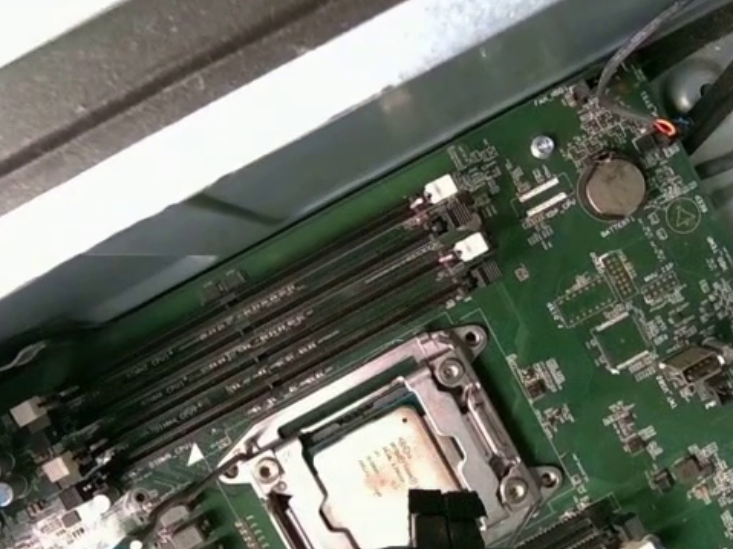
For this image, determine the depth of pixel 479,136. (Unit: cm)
~20.4 centimetres
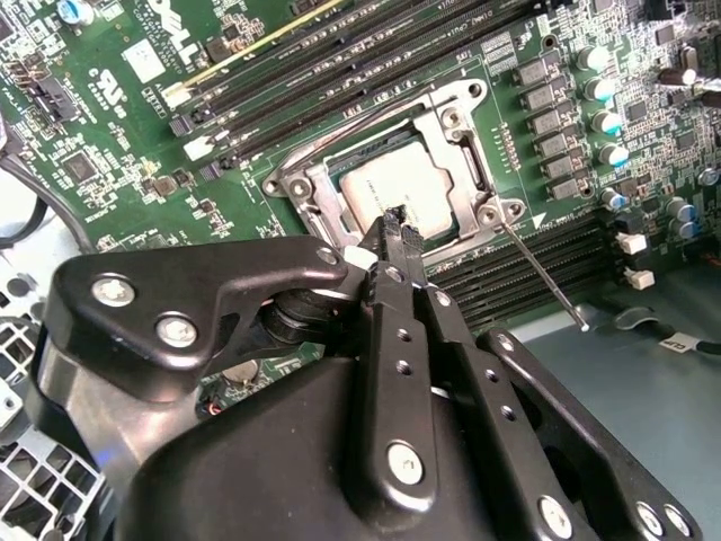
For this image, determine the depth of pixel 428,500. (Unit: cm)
~6.2 centimetres
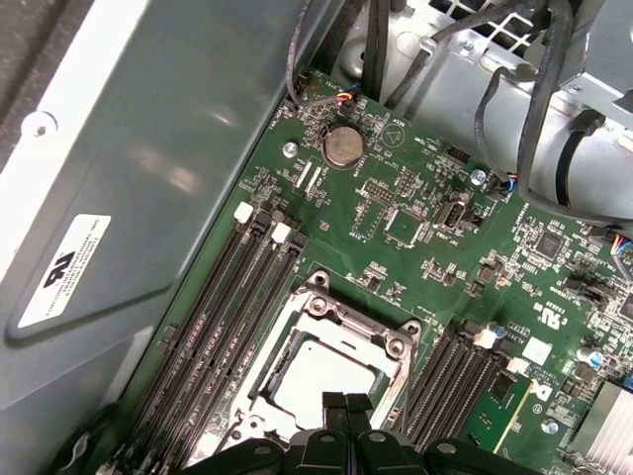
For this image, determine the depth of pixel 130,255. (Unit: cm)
~13.0 centimetres
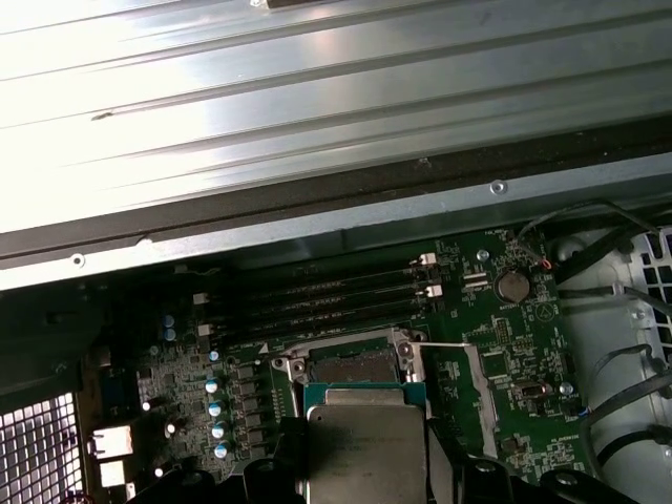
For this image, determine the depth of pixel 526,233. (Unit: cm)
~27.6 centimetres
